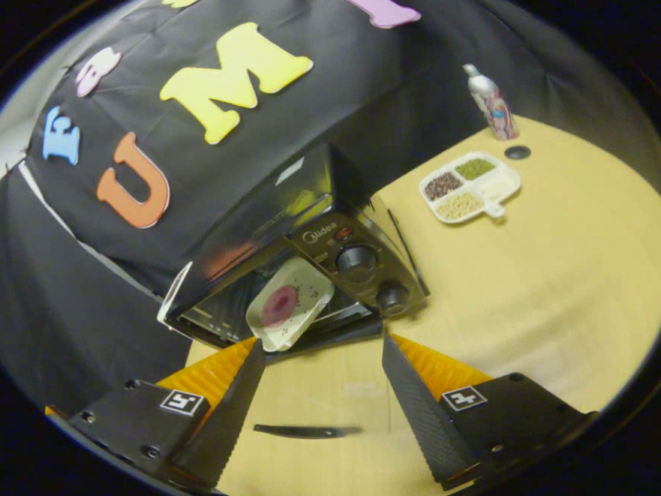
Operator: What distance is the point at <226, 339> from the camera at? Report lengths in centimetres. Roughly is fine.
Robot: 32 cm
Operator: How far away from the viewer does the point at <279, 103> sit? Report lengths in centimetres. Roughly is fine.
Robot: 46 cm
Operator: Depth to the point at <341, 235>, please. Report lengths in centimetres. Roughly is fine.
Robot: 19 cm
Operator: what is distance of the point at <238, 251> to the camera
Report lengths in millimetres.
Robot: 241 mm
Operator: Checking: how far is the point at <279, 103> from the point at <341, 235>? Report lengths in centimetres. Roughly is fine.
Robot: 47 cm
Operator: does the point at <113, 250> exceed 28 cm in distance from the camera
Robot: Yep
